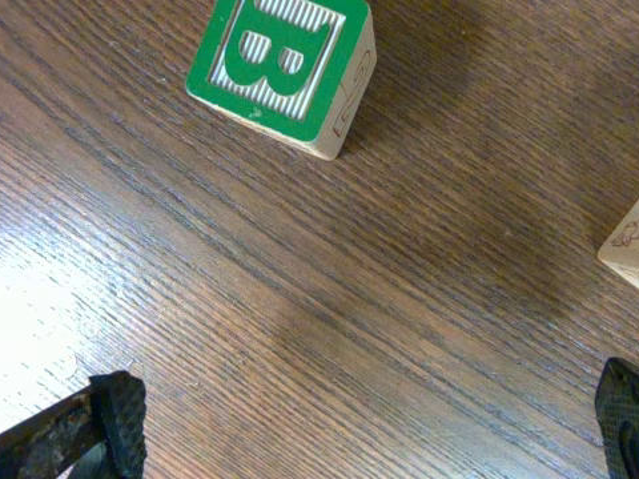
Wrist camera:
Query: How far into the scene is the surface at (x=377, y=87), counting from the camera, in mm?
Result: 114 millimetres
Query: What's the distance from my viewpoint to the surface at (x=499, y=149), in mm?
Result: 109 millimetres
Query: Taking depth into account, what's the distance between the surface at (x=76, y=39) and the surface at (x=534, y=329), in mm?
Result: 151 millimetres
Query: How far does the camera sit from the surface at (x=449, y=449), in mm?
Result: 116 millimetres
